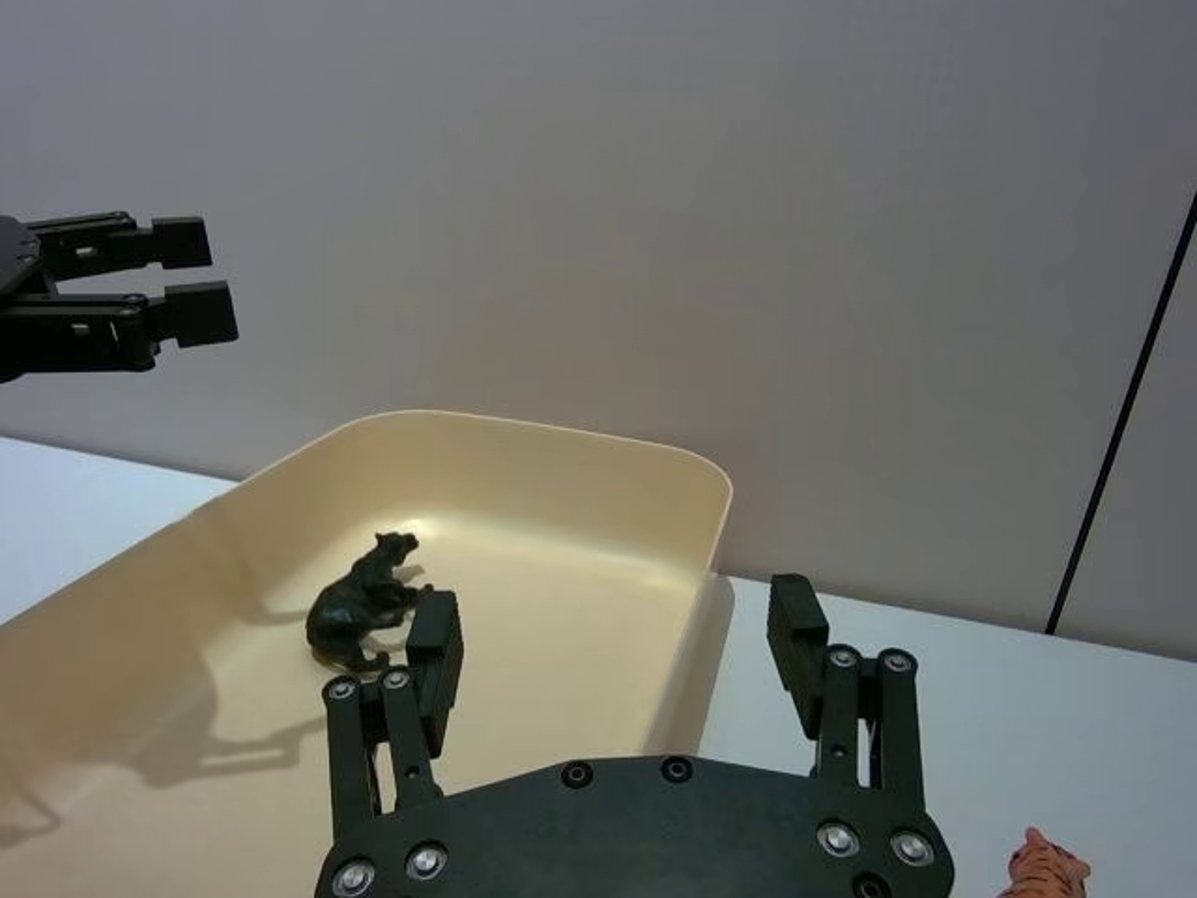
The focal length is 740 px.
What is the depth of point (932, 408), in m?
0.392
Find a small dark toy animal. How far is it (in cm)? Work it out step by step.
Pixel: (367, 605)
Opposite edges: (334, 667), (397, 533)
Size in pixels = sqrt((397 - 334)**2 + (667 - 533)**2) = 148 px
Actual size ~ 8.3 cm
Distance from the camera = focal length * actual size / size in pixels = 740 * 8.3 / 148 = 41.5 cm
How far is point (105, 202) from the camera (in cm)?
47.3
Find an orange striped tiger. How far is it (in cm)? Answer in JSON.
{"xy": [1038, 869], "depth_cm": 23.8}
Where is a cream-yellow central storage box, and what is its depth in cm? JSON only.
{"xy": [563, 433], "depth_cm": 44.6}
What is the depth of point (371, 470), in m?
0.474
